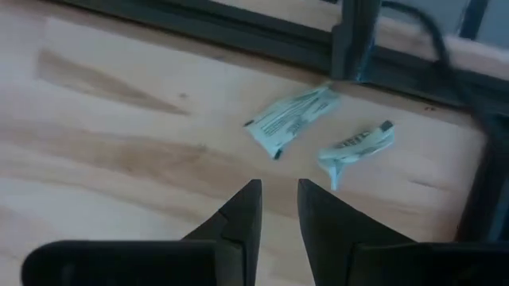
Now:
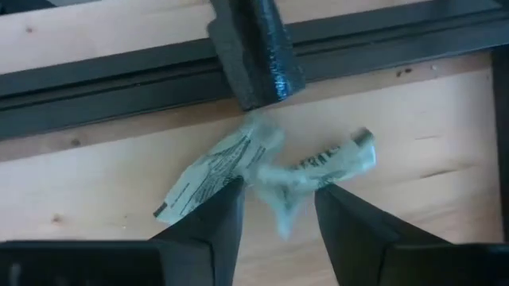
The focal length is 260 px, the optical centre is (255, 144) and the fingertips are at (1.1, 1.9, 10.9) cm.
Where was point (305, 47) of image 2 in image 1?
[378, 64]
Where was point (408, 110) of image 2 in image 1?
[422, 134]
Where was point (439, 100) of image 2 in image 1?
[445, 137]
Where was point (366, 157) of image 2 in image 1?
[387, 139]
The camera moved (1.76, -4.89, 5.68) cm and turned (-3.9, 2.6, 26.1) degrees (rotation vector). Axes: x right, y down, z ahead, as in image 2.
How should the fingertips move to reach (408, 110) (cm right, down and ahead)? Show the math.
Match in image 1: (422, 134)
Lens distortion: small
Without the rotation = (422, 134) rotated by (3.9, -2.6, -26.1) degrees = (384, 48)
Shift in y = 48 - 110 = -62 px
Pixels from centre = 48 - 144 = -96 px
Depth = (focal length · move down - pixels from centre · move ahead) / shift = (260 · (-4.89) - (-96) · 5.68) / (-62) = (-1271.4 - (-545.28)) / (-62) = -726.12 / (-62) = 11.7 cm
Right of the camera = (x - centre x) · depth / focal length = (408 - 255) · 11.7 / 260 = 6.9 cm
Down from the camera = (y - centre y) · depth / focal length = (110 - 144) · 11.7 / 260 = -1.5 cm
From the fingertips = (right, down, depth) - fingertips = (6.9, -1.5, 11.7) - (1.1, 1.9, 10.9) = (5.8, -3.4, 0.8) cm
Would the fingertips close on that exact spot? no
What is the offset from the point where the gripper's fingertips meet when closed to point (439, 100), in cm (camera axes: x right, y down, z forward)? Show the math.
Match in image 1: (445, 137)
Lens distortion: small
Without the rotation = (445, 137) rotated by (3.9, -2.6, -26.1) degrees = (405, 41)
Shift in y = 41 - 100 = -59 px
Pixels from centre = 41 - 144 = -103 px
Depth = (focal length · move down - pixels from centre · move ahead) / shift = (260 · (-4.89) - (-103) · 5.68) / (-59) = (-1271.4 - (-585.04)) / (-59) = -686.36 / (-59) = 11.6 cm
Right of the camera = (x - centre x) · depth / focal length = (439 - 255) · 11.6 / 260 = 8.2 cm
Down from the camera = (y - centre y) · depth / focal length = (100 - 144) · 11.6 / 260 = -2.0 cm
From the fingertips = (right, down, depth) - fingertips = (8.2, -2.0, 11.6) - (1.1, 1.9, 10.9) = (7.1, -3.9, 0.7) cm
Would the fingertips close on that exact spot? no
